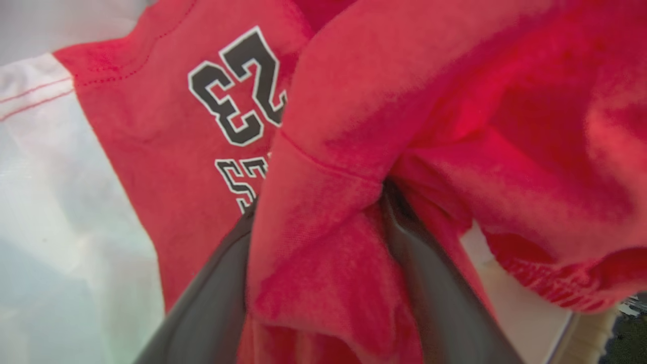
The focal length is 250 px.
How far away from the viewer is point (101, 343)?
11.1 centimetres

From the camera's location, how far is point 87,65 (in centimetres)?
10.2

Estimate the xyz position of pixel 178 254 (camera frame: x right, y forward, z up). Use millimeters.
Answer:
(-71, 118, -39)

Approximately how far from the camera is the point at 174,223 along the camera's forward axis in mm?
117

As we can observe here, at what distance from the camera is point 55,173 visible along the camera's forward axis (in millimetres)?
104

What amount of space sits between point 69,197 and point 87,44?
69 mm

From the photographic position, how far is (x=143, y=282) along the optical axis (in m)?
0.119

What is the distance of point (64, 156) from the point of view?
0.105m

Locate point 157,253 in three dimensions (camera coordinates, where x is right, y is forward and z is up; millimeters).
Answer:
(-83, 120, -39)

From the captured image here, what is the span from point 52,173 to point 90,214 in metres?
0.024

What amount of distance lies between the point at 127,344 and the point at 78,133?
0.104 metres

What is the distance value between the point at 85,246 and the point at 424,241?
15.1 centimetres

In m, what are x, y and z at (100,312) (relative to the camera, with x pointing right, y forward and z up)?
(-0.109, 0.113, -0.067)

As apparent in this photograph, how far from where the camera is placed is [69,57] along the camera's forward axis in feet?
0.319

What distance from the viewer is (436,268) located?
67 mm

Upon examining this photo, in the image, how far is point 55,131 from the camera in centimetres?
10.2
